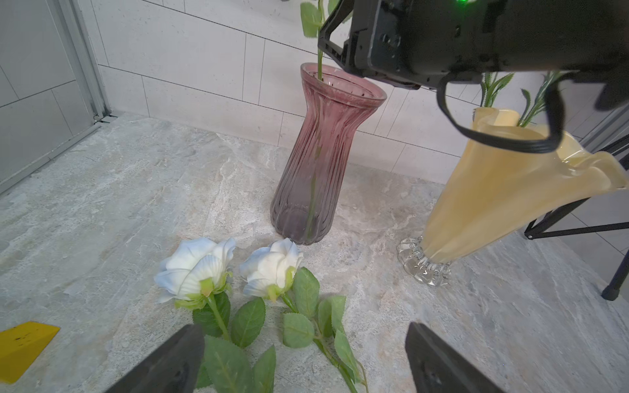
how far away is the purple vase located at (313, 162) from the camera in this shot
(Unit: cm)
27.5

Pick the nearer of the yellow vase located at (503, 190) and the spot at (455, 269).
yellow vase located at (503, 190)

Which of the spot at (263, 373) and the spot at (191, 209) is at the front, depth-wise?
spot at (263, 373)

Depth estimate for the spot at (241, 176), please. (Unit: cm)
42.4

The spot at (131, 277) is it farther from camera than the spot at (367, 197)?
no

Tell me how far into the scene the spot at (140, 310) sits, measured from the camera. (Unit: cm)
23.1

